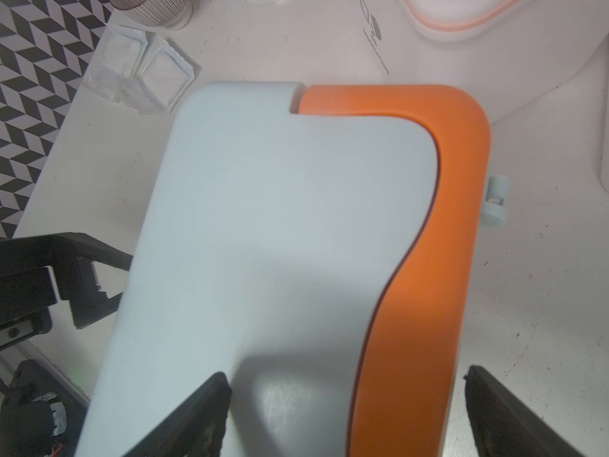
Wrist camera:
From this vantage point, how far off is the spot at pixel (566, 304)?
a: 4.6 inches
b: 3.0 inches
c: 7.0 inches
c
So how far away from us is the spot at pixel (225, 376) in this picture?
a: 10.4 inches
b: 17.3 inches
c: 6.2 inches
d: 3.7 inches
d
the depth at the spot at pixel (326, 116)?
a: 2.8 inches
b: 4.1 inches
b
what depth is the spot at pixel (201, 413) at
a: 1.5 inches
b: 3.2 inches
b
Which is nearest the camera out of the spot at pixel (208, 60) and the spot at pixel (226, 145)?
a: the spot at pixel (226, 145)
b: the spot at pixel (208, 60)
a
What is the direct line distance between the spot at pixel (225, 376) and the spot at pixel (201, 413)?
0.5 inches.
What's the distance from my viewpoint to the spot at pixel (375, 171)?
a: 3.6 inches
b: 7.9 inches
a
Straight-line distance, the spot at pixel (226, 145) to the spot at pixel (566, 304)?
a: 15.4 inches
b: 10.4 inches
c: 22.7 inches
b
